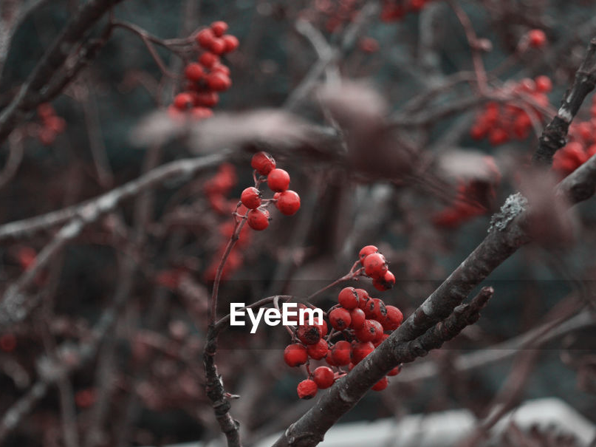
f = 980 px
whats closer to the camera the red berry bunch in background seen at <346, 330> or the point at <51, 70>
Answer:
red berry bunch in background seen at <346, 330>
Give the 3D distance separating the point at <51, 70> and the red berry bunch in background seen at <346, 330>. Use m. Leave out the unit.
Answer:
0.310
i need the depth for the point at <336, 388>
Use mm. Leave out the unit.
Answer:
395
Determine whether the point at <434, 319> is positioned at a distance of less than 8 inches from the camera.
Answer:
No
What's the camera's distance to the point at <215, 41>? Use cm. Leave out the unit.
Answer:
58.9
